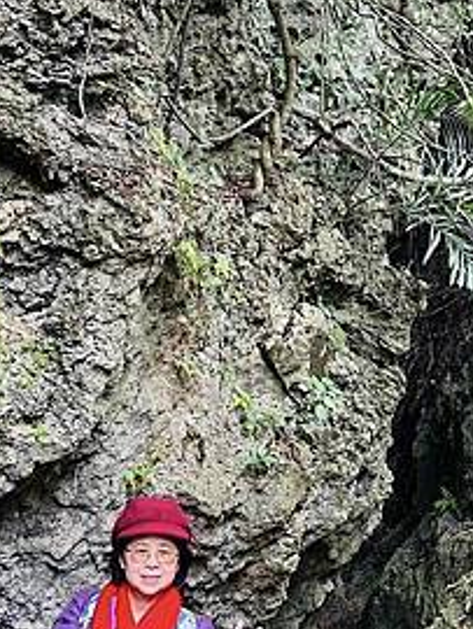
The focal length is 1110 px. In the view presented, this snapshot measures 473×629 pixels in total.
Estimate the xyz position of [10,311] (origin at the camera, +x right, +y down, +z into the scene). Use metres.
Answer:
(-0.71, -0.01, 3.52)

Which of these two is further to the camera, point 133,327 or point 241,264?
point 241,264

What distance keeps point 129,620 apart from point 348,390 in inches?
90.4

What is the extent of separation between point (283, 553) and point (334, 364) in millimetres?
942

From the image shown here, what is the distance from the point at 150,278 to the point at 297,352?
1100 millimetres

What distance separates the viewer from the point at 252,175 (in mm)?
4923

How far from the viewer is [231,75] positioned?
4.83m

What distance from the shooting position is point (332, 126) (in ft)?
17.3

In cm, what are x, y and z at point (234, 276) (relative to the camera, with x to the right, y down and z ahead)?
(-1, -16, 459)

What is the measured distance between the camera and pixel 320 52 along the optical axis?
5109 millimetres

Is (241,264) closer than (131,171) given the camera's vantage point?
No

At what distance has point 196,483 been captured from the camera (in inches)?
161

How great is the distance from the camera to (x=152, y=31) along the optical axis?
440 centimetres

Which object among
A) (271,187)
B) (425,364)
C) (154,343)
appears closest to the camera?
(154,343)

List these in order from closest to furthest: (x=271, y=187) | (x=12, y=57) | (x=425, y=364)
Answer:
(x=12, y=57), (x=271, y=187), (x=425, y=364)

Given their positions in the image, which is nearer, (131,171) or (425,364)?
(131,171)

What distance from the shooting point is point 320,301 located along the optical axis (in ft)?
17.0

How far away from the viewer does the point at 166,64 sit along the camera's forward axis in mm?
4539

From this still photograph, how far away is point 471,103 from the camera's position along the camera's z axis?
17.6 ft

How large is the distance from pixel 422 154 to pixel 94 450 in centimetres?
267

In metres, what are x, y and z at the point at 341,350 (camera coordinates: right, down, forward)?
(0.48, 0.16, 5.08)

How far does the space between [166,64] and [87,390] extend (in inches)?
61.4

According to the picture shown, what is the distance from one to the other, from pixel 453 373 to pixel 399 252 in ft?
2.63
